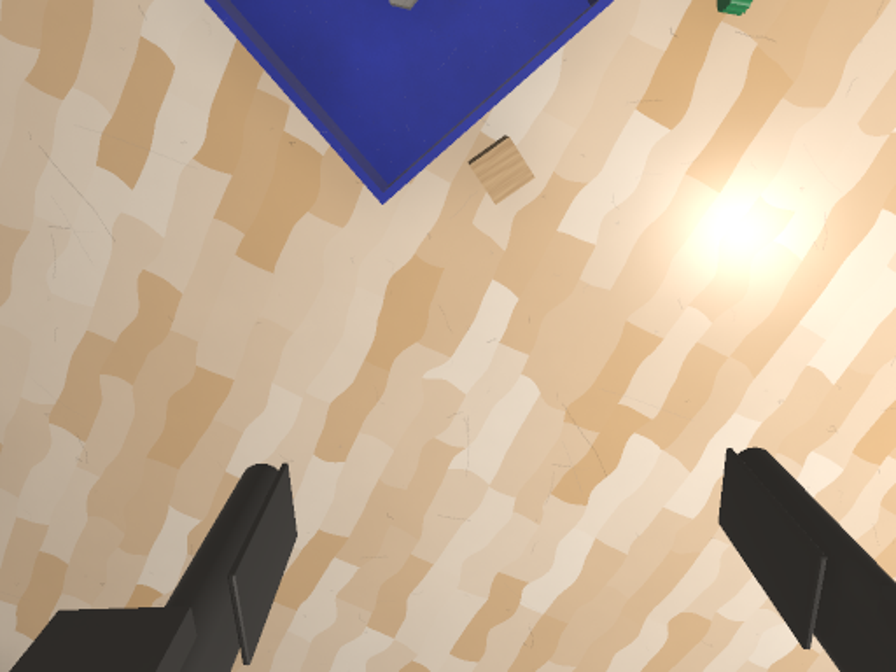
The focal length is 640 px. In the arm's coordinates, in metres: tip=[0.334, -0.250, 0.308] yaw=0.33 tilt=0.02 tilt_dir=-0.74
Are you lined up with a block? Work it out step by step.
Block: at (501, 168)
Spot straight below the gripper: (464, 244)
Offset right in the image ≈ 0.022 m
Offset up in the image ≈ 0.049 m
Image right, in the arm's axes = (cos(yaw), sin(yaw)) = (cos(0.33), sin(0.33)) = (0.946, 0.324)
Image up, in the arm's axes = (-sin(yaw), cos(yaw)) = (-0.324, 0.946)
Move = offset right * image right + offset up * image up = 0.022 * (0.946, 0.324) + 0.049 * (-0.324, 0.946) = (0.005, 0.053) m
New position = tip + move = (0.334, -0.250) + (0.005, 0.053) = (0.339, -0.197) m
Length of the move = sqrt(0.005^2 + 0.053^2) = 0.053 m
Lined up (within 0.02 m)? 0.053 >= 0.02, so no
